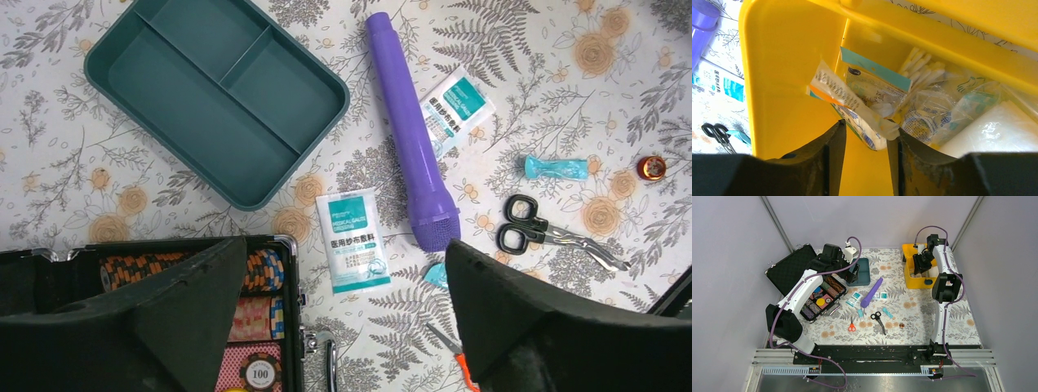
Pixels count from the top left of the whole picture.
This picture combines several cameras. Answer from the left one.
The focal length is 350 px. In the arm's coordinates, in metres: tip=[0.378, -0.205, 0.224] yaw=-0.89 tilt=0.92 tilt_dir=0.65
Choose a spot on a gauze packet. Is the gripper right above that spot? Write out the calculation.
Gauze packet: at (352, 241)
Spot straight below the gripper: (337, 227)
Offset right in the image ≈ 0.015 m
Offset up in the image ≈ -0.015 m
Image right, in the arm's axes = (cos(yaw), sin(yaw)) = (cos(-0.89), sin(-0.89)) = (0.629, -0.777)
Image up, in the arm's axes = (-sin(yaw), cos(yaw)) = (0.777, 0.629)
Move = offset right × image right + offset up × image up = 0.015 × (0.629, -0.777) + (-0.015) × (0.777, 0.629) = (-0.002, -0.021) m
Target = tip + move = (0.378, -0.205) + (-0.002, -0.021) = (0.376, -0.226) m
Distance to move = √((-0.002)² + (-0.021)²) = 0.021 m
Lined up (within 0.02 m)? 0.021 ≥ 0.02, so no
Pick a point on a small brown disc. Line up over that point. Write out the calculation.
Small brown disc: at (652, 167)
Spot straight below the gripper: (337, 227)
Offset right in the image ≈ 0.328 m
Offset up in the image ≈ 0.061 m
Image right, in the arm's axes = (cos(yaw), sin(yaw)) = (cos(-0.89), sin(-0.89)) = (0.629, -0.777)
Image up, in the arm's axes = (-sin(yaw), cos(yaw)) = (0.777, 0.629)
Move = offset right × image right + offset up × image up = 0.328 × (0.629, -0.777) + 0.061 × (0.777, 0.629) = (0.254, -0.216) m
Target = tip + move = (0.378, -0.205) + (0.254, -0.216) = (0.632, -0.421) m
Distance to move = √(0.254² + (-0.216)²) = 0.333 m
Lined up before moving (within 0.02 m)? 0.333 ≥ 0.02, so no
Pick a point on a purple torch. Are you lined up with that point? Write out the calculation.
Purple torch: at (410, 131)
Spot straight below the gripper: (337, 227)
Offset right in the image ≈ 0.067 m
Offset up in the image ≈ 0.091 m
Image right, in the arm's axes = (cos(yaw), sin(yaw)) = (cos(-0.89), sin(-0.89)) = (0.629, -0.777)
Image up, in the arm's axes = (-sin(yaw), cos(yaw)) = (0.777, 0.629)
Move = offset right × image right + offset up × image up = 0.067 × (0.629, -0.777) + 0.091 × (0.777, 0.629) = (0.113, 0.005) m
Target = tip + move = (0.378, -0.205) + (0.113, 0.005) = (0.491, -0.200) m
Distance to move = √(0.113² + 0.005²) = 0.113 m
Lined up (within 0.02 m)? 0.113 ≥ 0.02, so no
